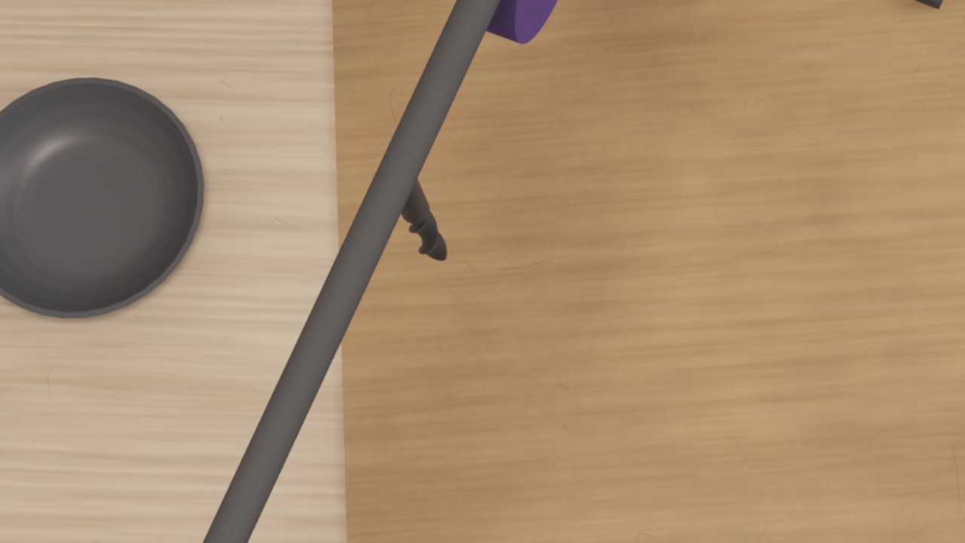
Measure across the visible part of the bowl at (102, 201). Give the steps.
Physical size ~ 11.5 cm
Endpoints: (102, 78), (102, 314)
Apparent size = 314 - 78 = 236 px
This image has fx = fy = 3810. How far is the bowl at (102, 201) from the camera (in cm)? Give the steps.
Depth = focal length * physical size / apparent size = 3810 * 11.5 / 236 = 185.7 cm
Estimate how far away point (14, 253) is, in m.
1.786
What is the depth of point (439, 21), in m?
1.800
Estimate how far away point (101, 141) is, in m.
1.801
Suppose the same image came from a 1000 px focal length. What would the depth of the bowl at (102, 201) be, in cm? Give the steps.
Depth = focal length * physical size / apparent size = 1000 * 11.5 / 236 = 48.7 cm
